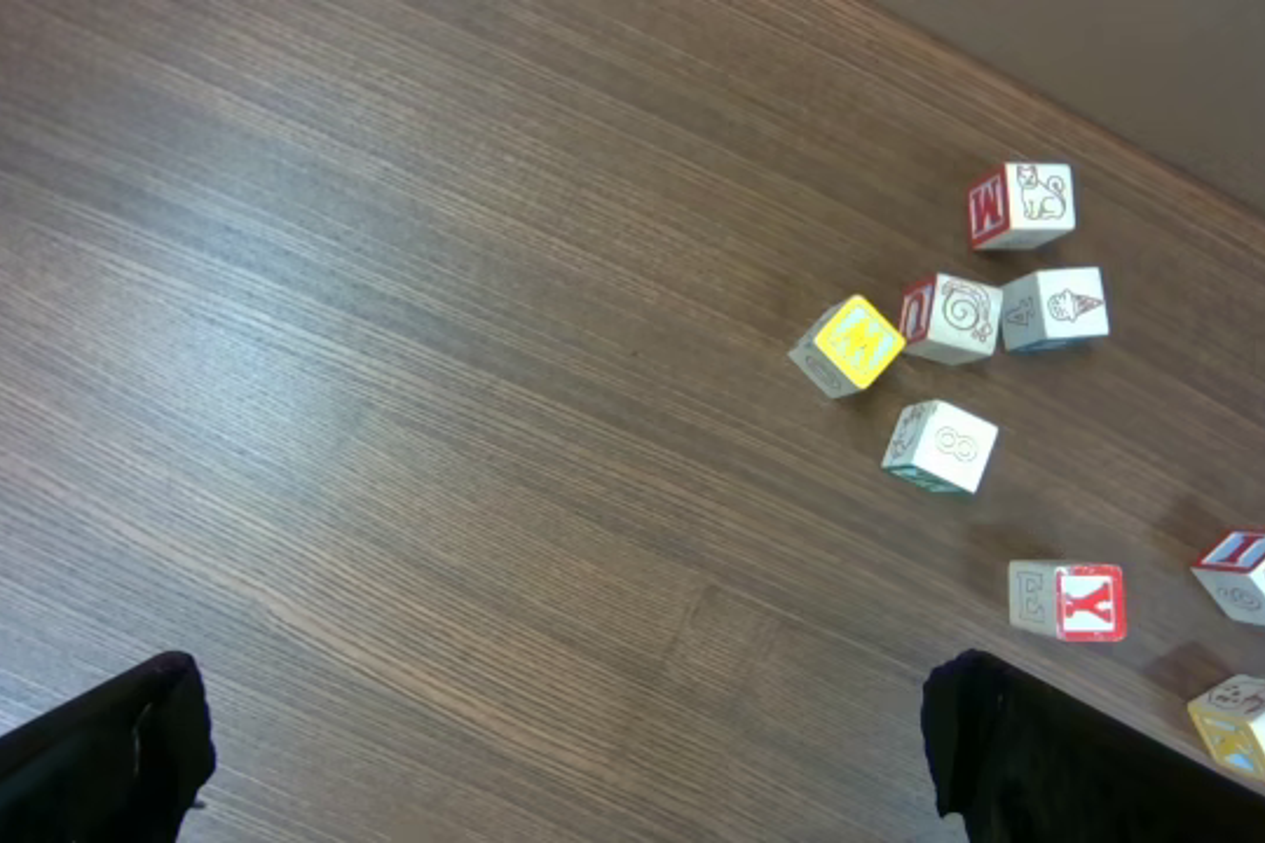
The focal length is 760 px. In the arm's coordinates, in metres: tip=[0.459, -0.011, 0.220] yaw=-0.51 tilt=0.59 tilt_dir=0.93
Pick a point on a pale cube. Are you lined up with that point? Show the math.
Pale cube: at (940, 446)
Spot straight below the gripper: (530, 572)
Gap right in the picture: about 0.168 m
Gap up in the picture: about 0.053 m
Picture right, in the arm's axes = (cos(yaw), sin(yaw)) = (cos(-0.51), sin(-0.51)) = (0.873, -0.488)
Picture up, in the arm's axes = (-sin(yaw), cos(yaw)) = (0.488, 0.873)
Move = gap right * picture right + gap up * picture up = 0.168 * (0.873, -0.488) + 0.053 * (0.488, 0.873) = (0.173, -0.036) m
Goal = tip + move = (0.459, -0.011) + (0.173, -0.036) = (0.632, -0.047) m
Length of the move = sqrt(0.173^2 + (-0.036)^2) = 0.177 m
Lined up (within 0.02 m)? 0.177 >= 0.02, so no
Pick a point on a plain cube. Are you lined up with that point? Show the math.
Plain cube: at (949, 305)
Spot straight below the gripper: (530, 572)
Gap right in the picture: about 0.174 m
Gap up in the picture: about 0.112 m
Picture right, in the arm's axes = (cos(yaw), sin(yaw)) = (cos(-0.51), sin(-0.51)) = (0.873, -0.488)
Picture up, in the arm's axes = (-sin(yaw), cos(yaw)) = (0.488, 0.873)
Move = gap right * picture right + gap up * picture up = 0.174 * (0.873, -0.488) + 0.112 * (0.488, 0.873) = (0.207, 0.013) m
Goal = tip + move = (0.459, -0.011) + (0.207, 0.013) = (0.666, 0.002) m
Length of the move = sqrt(0.207^2 + 0.013^2) = 0.207 m
Lined up (within 0.02 m)? 0.207 >= 0.02, so no
